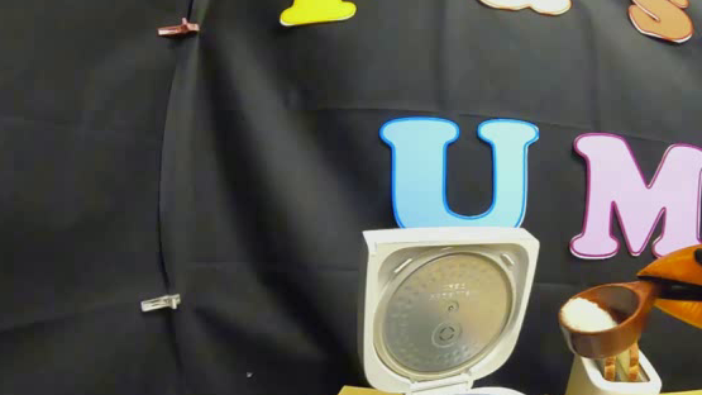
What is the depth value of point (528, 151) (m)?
Around 0.792m
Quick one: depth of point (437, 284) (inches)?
Around 18.7in
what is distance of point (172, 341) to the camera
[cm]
Around 84.2cm
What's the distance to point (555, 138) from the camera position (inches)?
Around 30.7in
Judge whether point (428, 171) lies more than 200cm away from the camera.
No
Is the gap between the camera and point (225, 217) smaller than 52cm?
No
